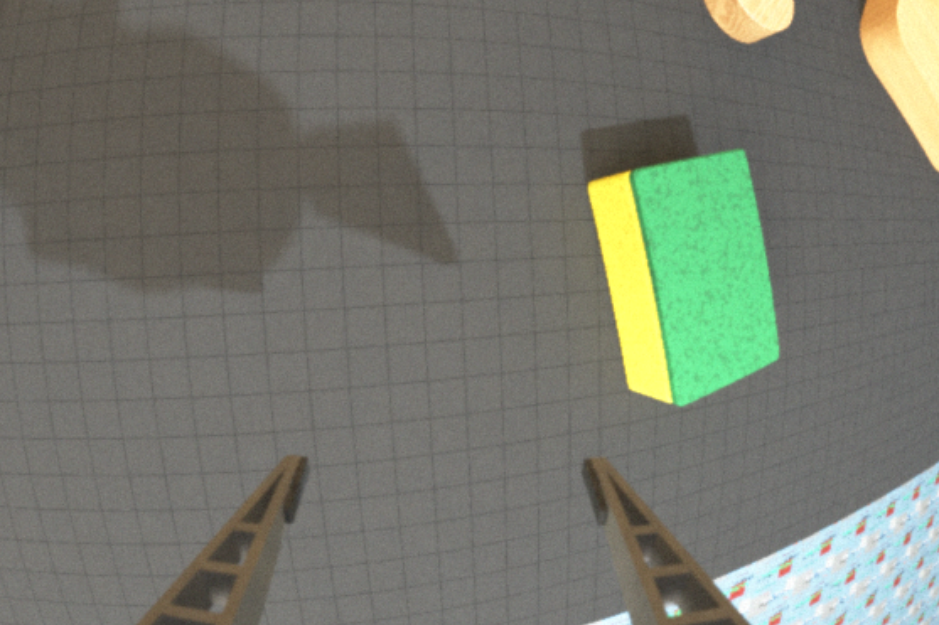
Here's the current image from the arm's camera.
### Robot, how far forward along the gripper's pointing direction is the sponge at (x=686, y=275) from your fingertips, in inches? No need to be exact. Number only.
3

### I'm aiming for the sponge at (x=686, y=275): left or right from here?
right

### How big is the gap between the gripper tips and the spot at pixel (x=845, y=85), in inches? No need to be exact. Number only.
14

